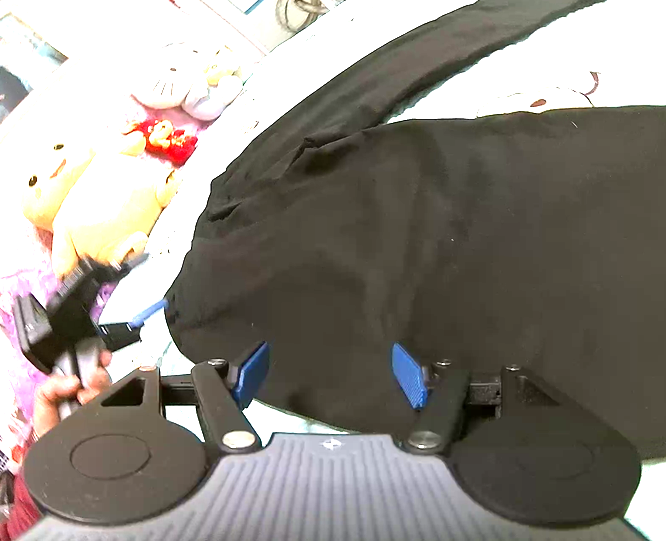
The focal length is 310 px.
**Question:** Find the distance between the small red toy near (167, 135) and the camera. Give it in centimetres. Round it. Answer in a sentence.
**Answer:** The image puts the small red toy near (167, 135) at a depth of 111 centimeters.

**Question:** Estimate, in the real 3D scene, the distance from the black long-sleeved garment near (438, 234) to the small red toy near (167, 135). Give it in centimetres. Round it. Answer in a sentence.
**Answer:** The distance from the black long-sleeved garment near (438, 234) to the small red toy near (167, 135) is 133 centimeters.

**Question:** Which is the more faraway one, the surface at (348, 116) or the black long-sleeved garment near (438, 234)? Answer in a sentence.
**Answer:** Measured from the camera, the farther of the surface at (348, 116) and the black long-sleeved garment near (438, 234) is the surface at (348, 116).

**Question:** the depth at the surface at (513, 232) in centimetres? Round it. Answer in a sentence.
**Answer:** The camera sees the surface at (513, 232) at a depth of 14 centimeters.

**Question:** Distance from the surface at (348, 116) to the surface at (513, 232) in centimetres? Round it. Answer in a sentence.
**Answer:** The surface at (348, 116) lies at a distance from the surface at (513, 232) of about 23 centimeters.

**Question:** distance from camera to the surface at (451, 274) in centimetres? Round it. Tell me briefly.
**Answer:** The depth of the surface at (451, 274) is 16 centimeters.

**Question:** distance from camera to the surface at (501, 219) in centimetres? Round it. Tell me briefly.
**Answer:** The scene depth at the surface at (501, 219) is 15 centimeters.

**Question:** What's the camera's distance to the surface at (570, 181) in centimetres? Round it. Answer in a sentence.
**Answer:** The z-distance from the camera to the surface at (570, 181) is 13 centimeters.

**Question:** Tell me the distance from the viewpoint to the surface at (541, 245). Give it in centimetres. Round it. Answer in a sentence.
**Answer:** From the look of it, the surface at (541, 245) is 13 centimeters from the camera.

